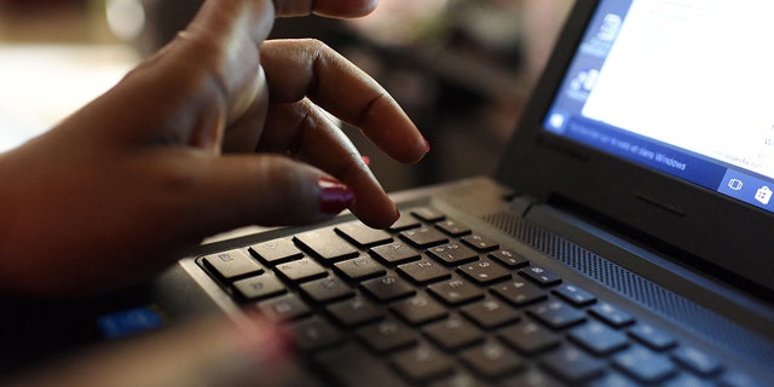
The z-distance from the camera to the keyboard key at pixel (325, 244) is 40.8 cm.
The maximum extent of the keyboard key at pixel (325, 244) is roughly 2.4 cm.
